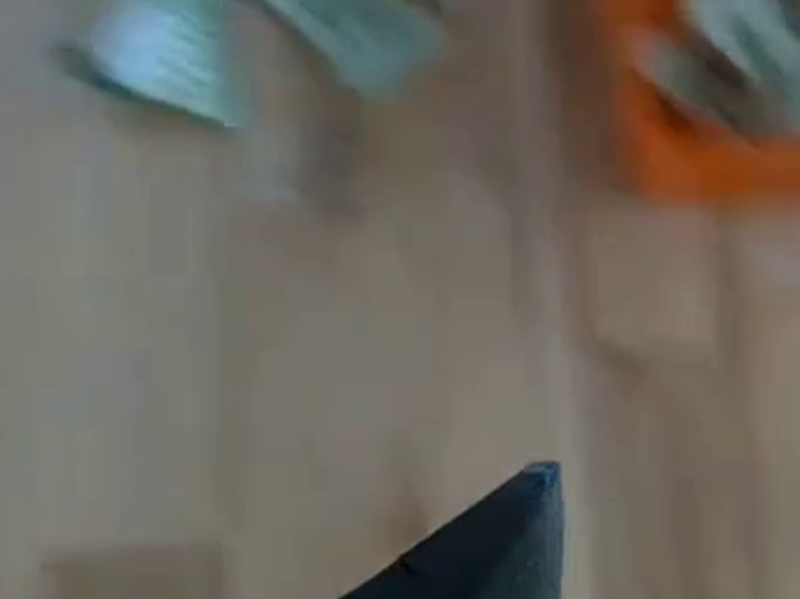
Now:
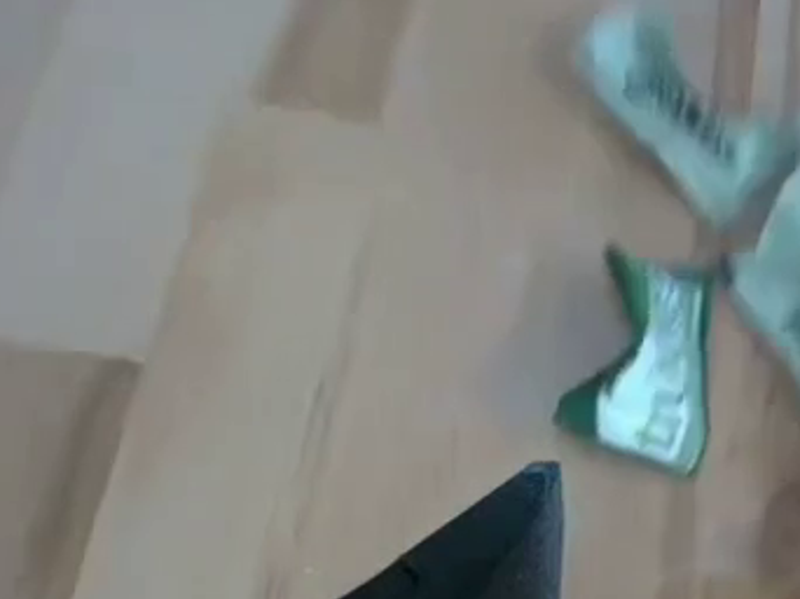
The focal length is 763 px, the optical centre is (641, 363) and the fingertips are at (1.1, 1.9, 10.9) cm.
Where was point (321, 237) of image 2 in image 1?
out of view
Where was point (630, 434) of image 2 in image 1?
[153, 83]
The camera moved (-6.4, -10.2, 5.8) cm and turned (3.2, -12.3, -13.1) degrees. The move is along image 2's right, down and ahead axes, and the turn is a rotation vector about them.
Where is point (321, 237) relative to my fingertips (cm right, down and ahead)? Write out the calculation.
In image 1: out of view, so can't triangulate
Depth ≈ 19.3 cm
Right of the camera = (x - centre x) · depth / focal length = (321 - 641) · 19.3 / 763 = -8.1 cm
Down from the camera = (y - centre y) · depth / focal length = (237 - 363) · 19.3 / 763 = -3.2 cm
Offset = (right, down, depth) - fingertips = (-8.1, -3.2, 19.3) - (1.1, 1.9, 10.9) = (-9.2, -5.1, 8.4) cm
Between the fingers? no
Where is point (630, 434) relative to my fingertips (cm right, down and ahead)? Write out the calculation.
In image 1: (153, 83)
Lens distortion: small
With the camera's turn undone = (153, 83) rotated by (-3.2, 12.3, 13.1) degrees = (425, 80)
Shift in y = 80 - 434 = -354 px
Pixels from centre = 80 - 363 = -283 px
Depth = (focal length · move down - pixels from centre · move ahead) / shift = (763 · (-10.2) - (-283) · 5.8) / (-354) = (-7782.6 - (-1641.4)) / (-354) = -6141.2 / (-354) = 17.3 cm
Right of the camera = (x - centre x) · depth / focal length = (630 - 641) · 17.3 / 763 = -0.2 cm
Down from the camera = (y - centre y) · depth / focal length = (434 - 363) · 17.3 / 763 = 1.6 cm
Offset = (right, down, depth) - fingertips = (-0.2, 1.6, 17.3) - (1.1, 1.9, 10.9) = (-1.3, -0.3, 6.4) cm
Between the fingers? no
